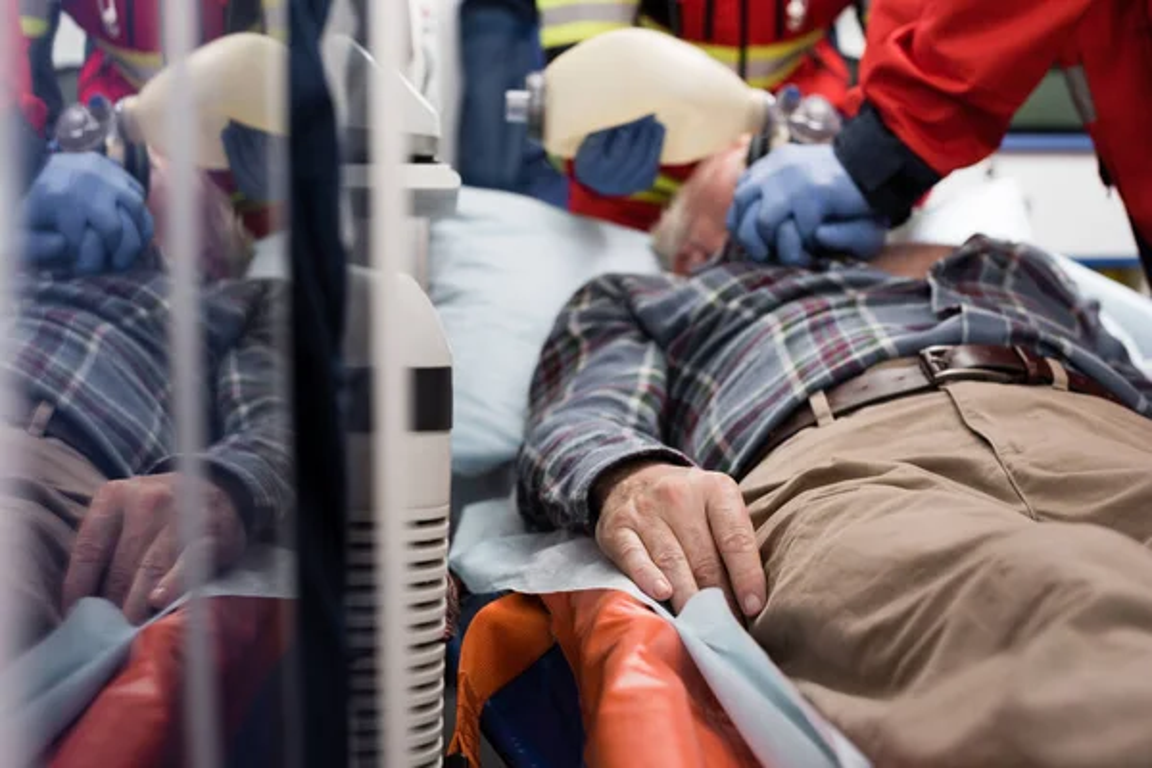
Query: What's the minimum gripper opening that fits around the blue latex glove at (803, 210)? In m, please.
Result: The blue latex glove at (803, 210): about 0.120 meters.
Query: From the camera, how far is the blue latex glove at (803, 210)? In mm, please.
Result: It's about 1607 millimeters away.
